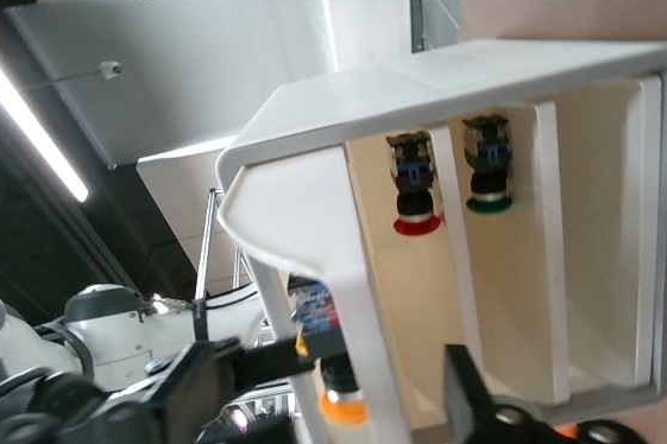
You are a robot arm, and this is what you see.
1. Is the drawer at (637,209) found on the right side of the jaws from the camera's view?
yes
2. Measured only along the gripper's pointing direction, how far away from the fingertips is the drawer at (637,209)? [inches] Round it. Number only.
7
